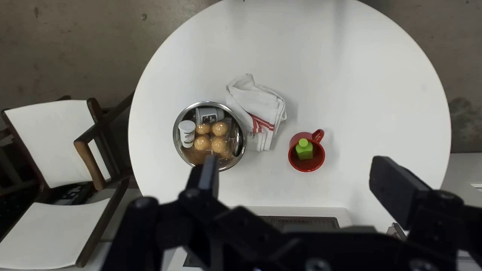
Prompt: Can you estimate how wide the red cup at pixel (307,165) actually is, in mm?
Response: about 93 millimeters

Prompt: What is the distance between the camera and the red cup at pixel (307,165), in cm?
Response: about 74 centimeters

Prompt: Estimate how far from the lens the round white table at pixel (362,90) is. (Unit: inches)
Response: about 29 inches

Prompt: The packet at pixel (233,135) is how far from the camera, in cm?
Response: about 74 centimeters

